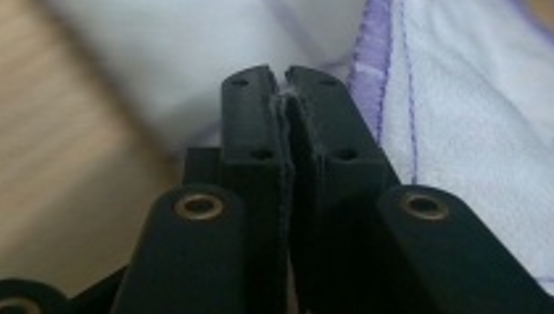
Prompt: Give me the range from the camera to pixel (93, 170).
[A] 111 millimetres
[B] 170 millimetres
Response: [A] 111 millimetres

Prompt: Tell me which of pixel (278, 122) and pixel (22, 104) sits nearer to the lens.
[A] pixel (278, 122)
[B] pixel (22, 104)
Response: [A] pixel (278, 122)

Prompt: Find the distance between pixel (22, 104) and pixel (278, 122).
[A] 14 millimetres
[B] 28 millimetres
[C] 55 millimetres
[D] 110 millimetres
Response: [C] 55 millimetres

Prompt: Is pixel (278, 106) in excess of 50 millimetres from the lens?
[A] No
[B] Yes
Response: [B] Yes

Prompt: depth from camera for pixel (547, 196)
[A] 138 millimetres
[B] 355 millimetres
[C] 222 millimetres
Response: [A] 138 millimetres

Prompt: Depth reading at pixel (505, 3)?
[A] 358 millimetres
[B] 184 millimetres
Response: [B] 184 millimetres

